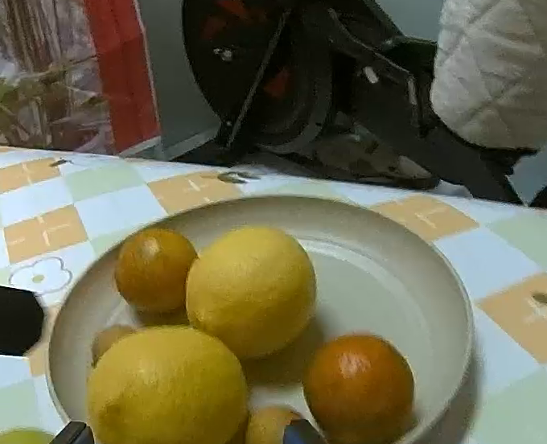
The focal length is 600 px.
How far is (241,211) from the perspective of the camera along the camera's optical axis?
349mm

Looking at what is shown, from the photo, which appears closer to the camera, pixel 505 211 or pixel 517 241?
pixel 517 241

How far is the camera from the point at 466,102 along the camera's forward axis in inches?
27.20

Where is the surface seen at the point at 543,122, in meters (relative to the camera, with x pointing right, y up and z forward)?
(0.333, 0.128, 0.680)

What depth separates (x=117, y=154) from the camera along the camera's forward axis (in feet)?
3.790

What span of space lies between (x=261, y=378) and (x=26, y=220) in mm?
236

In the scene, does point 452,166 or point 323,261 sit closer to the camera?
point 323,261

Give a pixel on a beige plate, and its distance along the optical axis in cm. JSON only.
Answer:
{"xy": [377, 278], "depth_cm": 30.9}

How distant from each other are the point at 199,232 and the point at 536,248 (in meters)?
0.201

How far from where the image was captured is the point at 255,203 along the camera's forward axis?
350mm

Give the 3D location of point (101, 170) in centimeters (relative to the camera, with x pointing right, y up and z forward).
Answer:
(-13.6, 4.3, 46.5)

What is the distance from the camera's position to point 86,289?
0.982ft

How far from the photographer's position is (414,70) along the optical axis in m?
0.901

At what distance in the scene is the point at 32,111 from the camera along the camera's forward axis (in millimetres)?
1002

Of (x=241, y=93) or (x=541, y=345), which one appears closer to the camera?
(x=541, y=345)

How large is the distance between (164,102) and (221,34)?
0.283m

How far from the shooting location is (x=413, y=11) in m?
1.260

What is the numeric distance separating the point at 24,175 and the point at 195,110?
1114mm

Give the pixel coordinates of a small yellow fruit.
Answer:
(270, 439)
